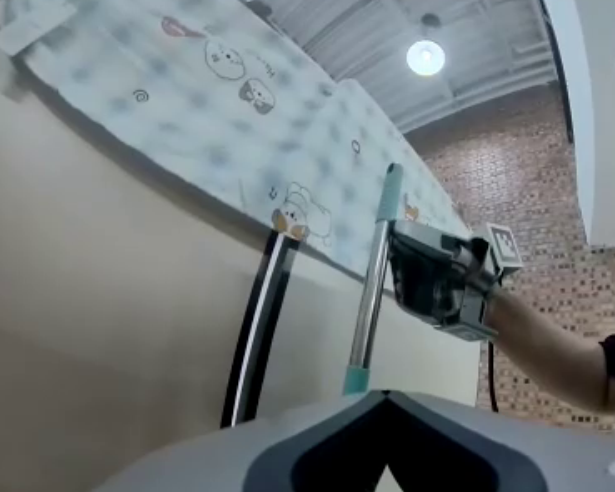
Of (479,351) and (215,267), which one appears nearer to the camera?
(215,267)

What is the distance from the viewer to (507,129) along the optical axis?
105.28 inches

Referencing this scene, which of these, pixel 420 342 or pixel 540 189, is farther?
pixel 540 189

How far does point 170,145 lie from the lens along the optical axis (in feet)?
0.97

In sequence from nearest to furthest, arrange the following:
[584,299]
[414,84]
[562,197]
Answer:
[584,299]
[562,197]
[414,84]

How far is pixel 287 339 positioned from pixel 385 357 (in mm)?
220

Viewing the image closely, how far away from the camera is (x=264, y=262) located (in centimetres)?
35.8

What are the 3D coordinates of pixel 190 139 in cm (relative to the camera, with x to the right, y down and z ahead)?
(-15.2, -13.4, 31.7)

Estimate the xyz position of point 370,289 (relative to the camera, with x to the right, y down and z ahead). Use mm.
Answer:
(59, 42, 234)

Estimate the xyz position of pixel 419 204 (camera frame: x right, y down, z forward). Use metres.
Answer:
(0.278, -0.112, 0.595)

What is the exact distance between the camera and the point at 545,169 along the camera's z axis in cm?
203.0

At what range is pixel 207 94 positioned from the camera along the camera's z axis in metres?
0.35

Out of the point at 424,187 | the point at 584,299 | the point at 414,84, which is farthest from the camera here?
the point at 414,84

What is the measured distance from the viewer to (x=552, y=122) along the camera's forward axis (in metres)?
2.15

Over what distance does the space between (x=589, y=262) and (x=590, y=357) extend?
2400mm

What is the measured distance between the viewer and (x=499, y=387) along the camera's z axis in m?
1.58

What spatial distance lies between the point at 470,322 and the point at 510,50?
4.78m

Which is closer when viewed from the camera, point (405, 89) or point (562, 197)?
point (562, 197)

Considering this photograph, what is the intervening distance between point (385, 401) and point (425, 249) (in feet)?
0.73

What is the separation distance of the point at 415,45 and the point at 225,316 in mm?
4172

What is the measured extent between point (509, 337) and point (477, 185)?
3206mm

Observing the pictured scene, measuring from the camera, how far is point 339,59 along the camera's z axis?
4091mm

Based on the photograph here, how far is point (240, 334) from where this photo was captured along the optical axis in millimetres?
319
